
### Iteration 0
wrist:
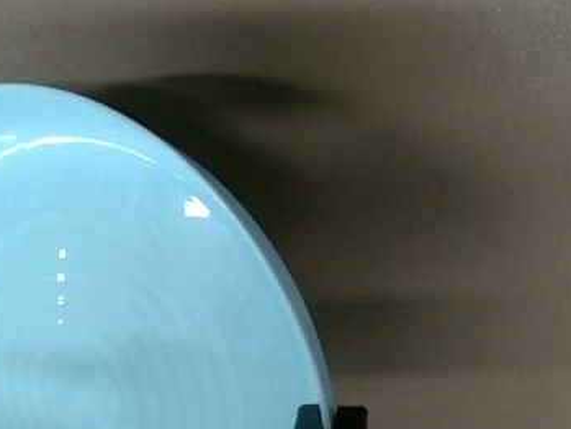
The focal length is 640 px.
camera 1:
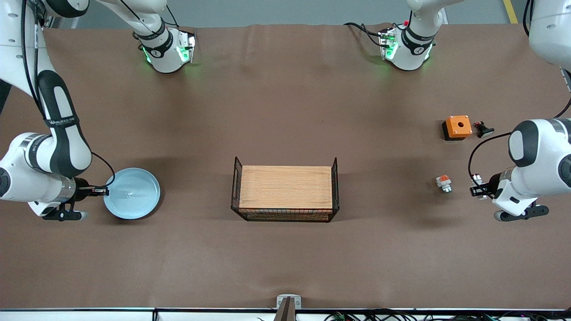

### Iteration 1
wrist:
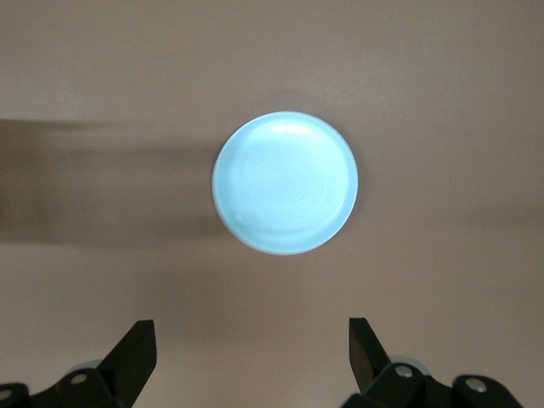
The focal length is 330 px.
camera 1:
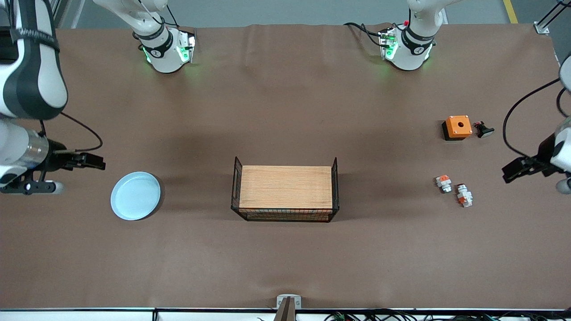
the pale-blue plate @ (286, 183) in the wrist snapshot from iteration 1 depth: 433 mm
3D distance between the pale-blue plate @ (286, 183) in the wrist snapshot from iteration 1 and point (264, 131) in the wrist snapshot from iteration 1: 72 mm

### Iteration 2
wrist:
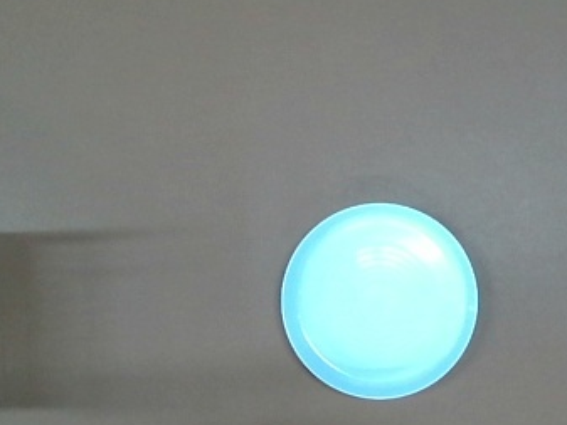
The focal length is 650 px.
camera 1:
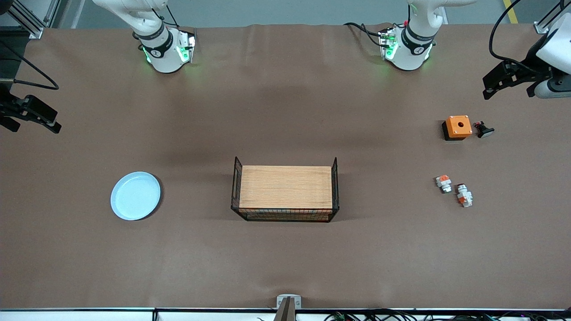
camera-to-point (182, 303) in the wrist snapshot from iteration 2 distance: 638 mm
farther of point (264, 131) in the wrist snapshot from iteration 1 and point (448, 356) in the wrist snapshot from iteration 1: point (448, 356) in the wrist snapshot from iteration 1
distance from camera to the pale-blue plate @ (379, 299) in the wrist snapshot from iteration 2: 609 mm
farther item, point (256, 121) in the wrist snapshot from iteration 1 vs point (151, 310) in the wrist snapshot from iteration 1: point (151, 310) in the wrist snapshot from iteration 1
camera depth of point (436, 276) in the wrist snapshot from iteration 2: 603 mm
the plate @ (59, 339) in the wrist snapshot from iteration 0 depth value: 199 mm
